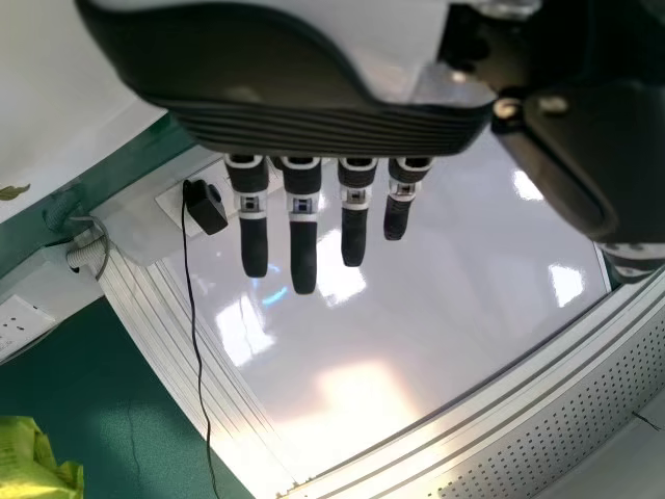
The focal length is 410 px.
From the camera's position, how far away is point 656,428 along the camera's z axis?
644mm

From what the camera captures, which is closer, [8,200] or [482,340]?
[8,200]

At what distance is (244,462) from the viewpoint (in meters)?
0.537

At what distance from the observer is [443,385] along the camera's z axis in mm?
569

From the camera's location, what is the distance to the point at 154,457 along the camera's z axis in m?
0.534

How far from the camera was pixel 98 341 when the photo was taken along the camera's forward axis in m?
0.491

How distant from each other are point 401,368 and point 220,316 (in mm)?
259

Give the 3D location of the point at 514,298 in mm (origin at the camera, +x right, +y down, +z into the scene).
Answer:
(259, 90, 567)

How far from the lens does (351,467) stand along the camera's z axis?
553mm

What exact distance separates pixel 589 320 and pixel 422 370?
308 mm

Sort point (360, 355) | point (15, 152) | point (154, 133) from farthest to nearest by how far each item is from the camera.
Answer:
point (360, 355), point (154, 133), point (15, 152)

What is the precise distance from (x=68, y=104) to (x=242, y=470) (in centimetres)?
55.1

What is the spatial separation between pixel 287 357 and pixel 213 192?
240mm

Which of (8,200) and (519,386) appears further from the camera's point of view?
(519,386)

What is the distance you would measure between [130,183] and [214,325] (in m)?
0.205

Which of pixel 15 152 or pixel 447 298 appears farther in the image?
pixel 447 298

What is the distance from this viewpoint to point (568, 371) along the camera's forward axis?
600 millimetres

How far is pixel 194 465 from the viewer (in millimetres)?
548

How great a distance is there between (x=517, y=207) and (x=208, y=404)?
514 millimetres

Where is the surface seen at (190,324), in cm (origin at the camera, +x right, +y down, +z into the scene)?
(-19.4, 11.1, 49.4)

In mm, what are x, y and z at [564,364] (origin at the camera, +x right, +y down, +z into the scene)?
(373, 210, 594)

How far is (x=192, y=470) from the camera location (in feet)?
1.801

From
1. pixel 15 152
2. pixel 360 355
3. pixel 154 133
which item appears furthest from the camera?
pixel 360 355
